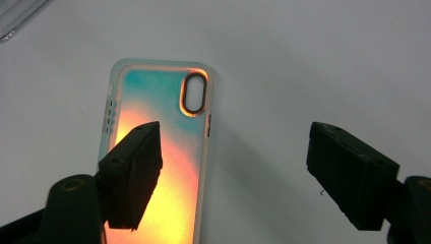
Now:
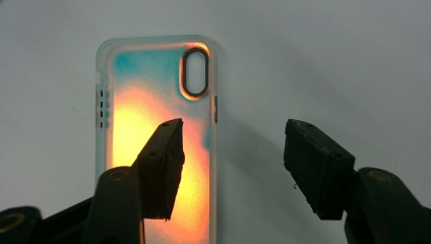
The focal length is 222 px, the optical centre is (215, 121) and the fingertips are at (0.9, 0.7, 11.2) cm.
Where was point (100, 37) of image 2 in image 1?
[115, 55]
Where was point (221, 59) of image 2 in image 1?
[217, 84]
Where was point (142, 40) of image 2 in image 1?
[152, 62]
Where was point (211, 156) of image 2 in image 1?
[201, 166]
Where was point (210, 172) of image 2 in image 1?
[199, 180]
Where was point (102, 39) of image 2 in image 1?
[117, 57]
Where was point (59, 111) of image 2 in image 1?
[70, 115]
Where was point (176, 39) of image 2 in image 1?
[180, 64]
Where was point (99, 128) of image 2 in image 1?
[104, 133]
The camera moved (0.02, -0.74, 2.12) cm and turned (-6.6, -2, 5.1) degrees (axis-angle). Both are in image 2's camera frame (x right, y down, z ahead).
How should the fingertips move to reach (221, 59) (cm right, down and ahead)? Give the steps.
Match in image 1: (217, 84)
Lens distortion: small
Corrected for the turn = (217, 84) rotated by (6.6, 2, -5.1) degrees = (220, 57)
Parallax in y = 57 − 59 = -2 px, too small to triangulate
Depth by eye ≈ 13.6 cm
Right of the camera = (x − centre x) × depth / focal length = (221 − 215) × 13.6 / 222 = 0.4 cm
Down from the camera = (y − centre y) × depth / focal length = (59 − 121) × 13.6 / 222 = -3.8 cm
Offset = (right, down, depth) − fingertips = (0.4, -3.8, 13.6) − (0.9, 0.7, 11.2) = (-0.5, -4.5, 2.4) cm
Is that point where the fingertips would close? no
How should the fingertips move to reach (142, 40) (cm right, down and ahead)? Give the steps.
Match in image 1: (152, 62)
Lens distortion: small
Corrected for the turn = (152, 62) rotated by (6.6, 2, -5.1) degrees = (152, 40)
Parallax in x = 152 − 142 = 10 px
Pixels from centre = 152 − 215 = -63 px
Depth = (focal length × move right − pixels from centre × move ahead) / parallax = (222 × 0.02 − (-63) × 2.12) / 10 = (4.44 − (-133.56)) / 10 = 138 / 10 = 13.8 cm
Right of the camera = (x − centre x) × depth / focal length = (142 − 215) × 13.8 / 222 = -4.5 cm
Down from the camera = (y − centre y) × depth / focal length = (40 − 121) × 13.8 / 222 = -5.0 cm
Offset = (right, down, depth) − fingertips = (-4.5, -5.0, 13.8) − (0.9, 0.7, 11.2) = (-5.4, -5.7, 2.6) cm
Is that point where the fingertips would close? no
